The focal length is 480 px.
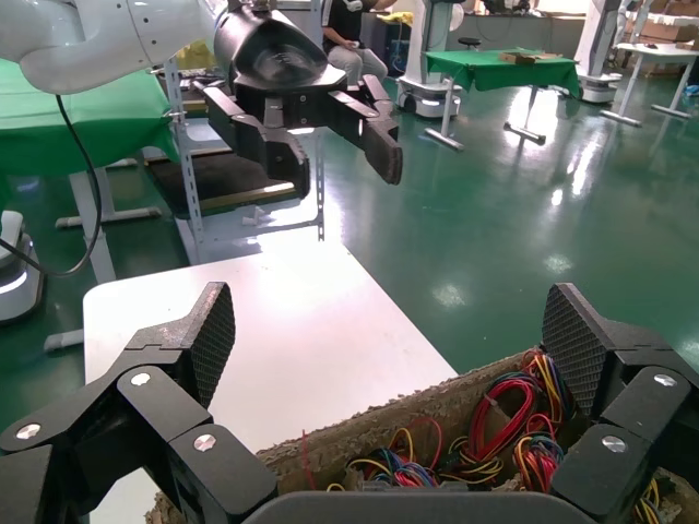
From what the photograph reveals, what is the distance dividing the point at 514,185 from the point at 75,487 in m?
3.17

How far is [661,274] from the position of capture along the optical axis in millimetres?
2179

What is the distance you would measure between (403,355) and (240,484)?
76.6cm

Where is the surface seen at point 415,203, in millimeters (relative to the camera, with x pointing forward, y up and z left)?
(2750, 336, -382)

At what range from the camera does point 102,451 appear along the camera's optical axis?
0.09 m

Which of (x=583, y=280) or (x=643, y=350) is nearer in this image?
(x=643, y=350)

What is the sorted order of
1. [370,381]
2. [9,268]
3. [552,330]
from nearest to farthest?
[552,330] → [370,381] → [9,268]

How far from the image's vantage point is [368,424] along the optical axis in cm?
40.7

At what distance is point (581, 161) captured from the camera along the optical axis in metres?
3.40

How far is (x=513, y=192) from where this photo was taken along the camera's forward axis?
114.08 inches

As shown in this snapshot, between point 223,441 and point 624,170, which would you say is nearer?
point 223,441

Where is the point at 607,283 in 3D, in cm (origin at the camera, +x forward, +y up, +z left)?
(212.1, -9.7, -116.6)

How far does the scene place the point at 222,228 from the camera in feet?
5.91

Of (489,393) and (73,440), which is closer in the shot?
(73,440)

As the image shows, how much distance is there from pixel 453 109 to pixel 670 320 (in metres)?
2.68

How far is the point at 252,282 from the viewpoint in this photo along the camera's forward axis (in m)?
1.02

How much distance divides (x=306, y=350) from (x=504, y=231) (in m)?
1.89

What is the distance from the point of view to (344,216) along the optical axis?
257.5 centimetres

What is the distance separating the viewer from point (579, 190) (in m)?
2.97

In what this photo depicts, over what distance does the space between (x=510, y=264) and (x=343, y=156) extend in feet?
5.28

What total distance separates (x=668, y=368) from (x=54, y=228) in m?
2.79

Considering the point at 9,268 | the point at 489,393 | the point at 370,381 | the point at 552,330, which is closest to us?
the point at 552,330

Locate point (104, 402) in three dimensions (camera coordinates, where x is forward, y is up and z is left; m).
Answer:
(0.096, -0.028, 0.049)
